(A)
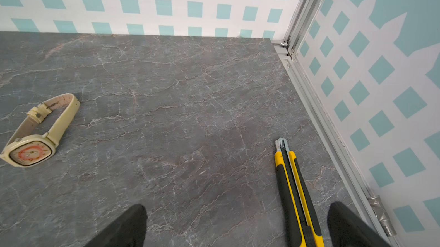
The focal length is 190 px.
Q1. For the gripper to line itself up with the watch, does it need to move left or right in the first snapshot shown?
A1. Left

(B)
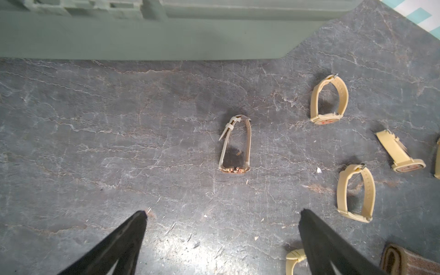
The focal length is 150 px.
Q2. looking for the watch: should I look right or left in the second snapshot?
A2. Right

